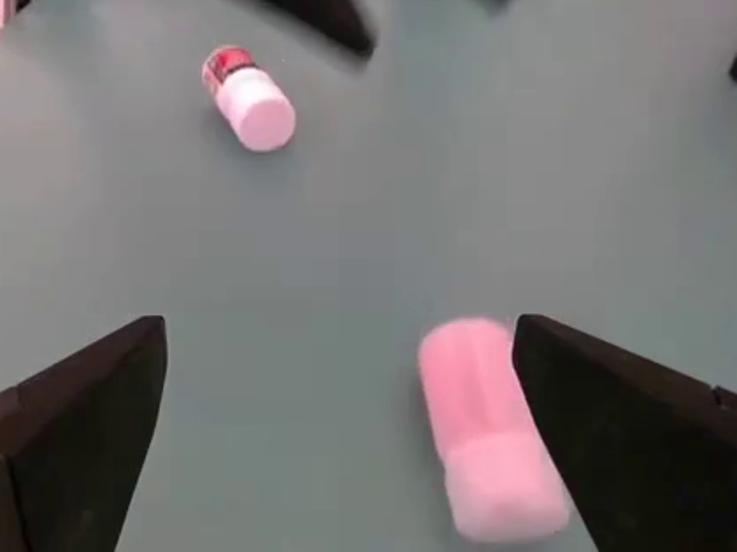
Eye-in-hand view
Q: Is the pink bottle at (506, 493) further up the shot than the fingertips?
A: No.
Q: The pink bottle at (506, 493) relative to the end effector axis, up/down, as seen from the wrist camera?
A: 2.5 in down.
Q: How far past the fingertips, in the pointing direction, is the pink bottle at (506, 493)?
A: 1.0 in.
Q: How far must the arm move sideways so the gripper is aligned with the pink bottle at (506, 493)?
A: 2.0 in to the right.
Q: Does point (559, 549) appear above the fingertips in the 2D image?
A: No.
